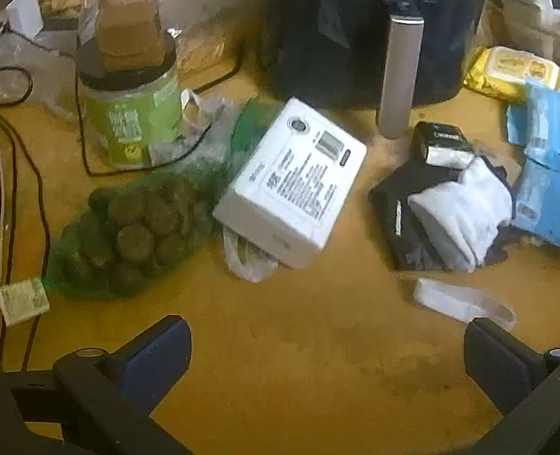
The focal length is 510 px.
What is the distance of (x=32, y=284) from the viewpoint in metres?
0.362

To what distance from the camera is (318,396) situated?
0.344m

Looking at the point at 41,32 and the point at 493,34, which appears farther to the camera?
the point at 493,34

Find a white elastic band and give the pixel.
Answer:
[457,300]

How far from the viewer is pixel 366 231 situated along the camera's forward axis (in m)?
0.438

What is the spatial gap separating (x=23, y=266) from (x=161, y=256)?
0.454ft

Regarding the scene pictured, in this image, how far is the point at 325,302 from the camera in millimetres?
392

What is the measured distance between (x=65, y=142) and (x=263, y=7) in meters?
0.259

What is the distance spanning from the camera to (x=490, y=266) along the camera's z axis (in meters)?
0.414

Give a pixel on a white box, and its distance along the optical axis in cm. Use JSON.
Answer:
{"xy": [291, 181], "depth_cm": 38.9}

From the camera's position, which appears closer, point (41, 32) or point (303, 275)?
point (303, 275)

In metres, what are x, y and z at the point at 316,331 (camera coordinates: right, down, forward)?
(0.027, 0.080, 0.377)

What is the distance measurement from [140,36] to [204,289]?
0.211m

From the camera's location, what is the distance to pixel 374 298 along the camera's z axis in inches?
15.57

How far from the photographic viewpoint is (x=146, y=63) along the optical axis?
39.9 centimetres

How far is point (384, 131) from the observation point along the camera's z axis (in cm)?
47.2

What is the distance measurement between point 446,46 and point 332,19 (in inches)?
4.94

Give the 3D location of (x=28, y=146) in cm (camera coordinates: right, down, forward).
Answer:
(-28.1, -8.6, 50.0)

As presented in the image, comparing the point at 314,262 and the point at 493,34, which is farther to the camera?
the point at 493,34
